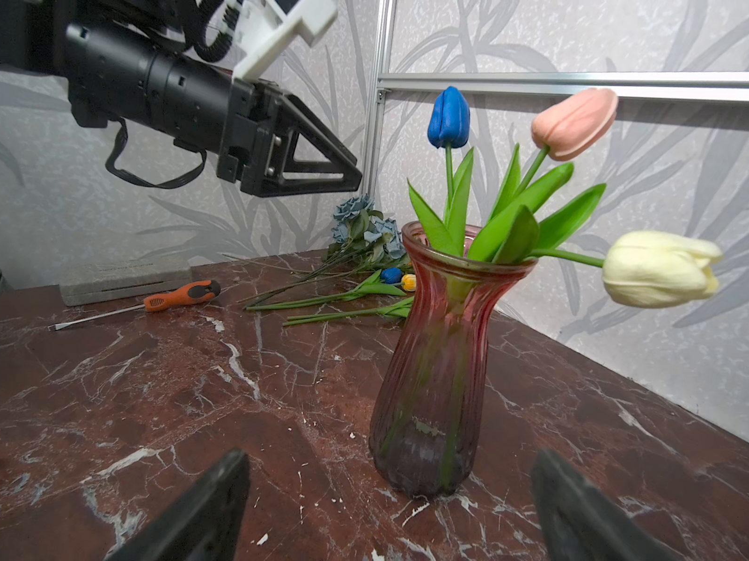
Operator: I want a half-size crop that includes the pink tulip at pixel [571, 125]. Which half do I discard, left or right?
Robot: left
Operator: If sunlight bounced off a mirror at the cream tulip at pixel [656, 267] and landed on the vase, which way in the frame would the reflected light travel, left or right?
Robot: left
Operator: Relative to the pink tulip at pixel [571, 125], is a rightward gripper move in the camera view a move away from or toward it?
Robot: toward
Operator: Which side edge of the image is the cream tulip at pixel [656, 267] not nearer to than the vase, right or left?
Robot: left
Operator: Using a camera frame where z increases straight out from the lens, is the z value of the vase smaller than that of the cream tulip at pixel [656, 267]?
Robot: no
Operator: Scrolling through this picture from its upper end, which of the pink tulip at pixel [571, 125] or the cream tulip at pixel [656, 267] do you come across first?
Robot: the pink tulip
